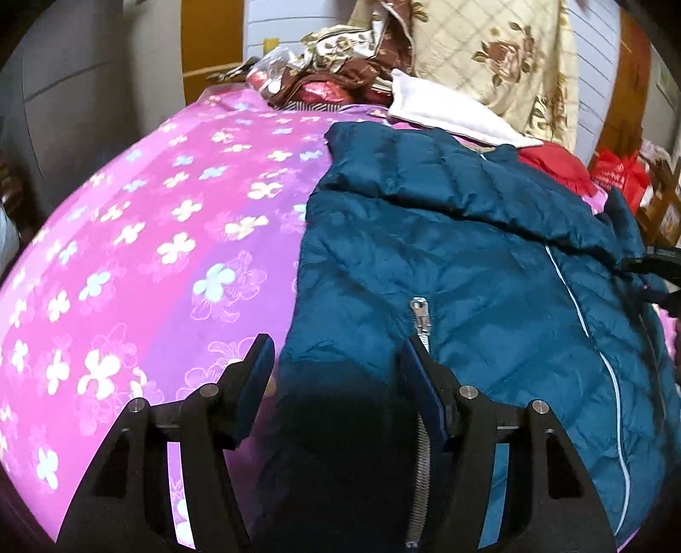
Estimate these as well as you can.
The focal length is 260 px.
How much is the distance from the pink floral bedspread at 149,238 to the surface at 528,103? 1.205 meters
Which would the camera see as farther away: the pink floral bedspread at 149,238 or the surface at 447,272? the pink floral bedspread at 149,238
Does the surface at 427,224 appear deeper in the image than the surface at 290,355? Return a boolean. true
Quick one: depth of the surface at 401,402? 0.118 meters
distance camera the surface at 294,171 0.318 meters
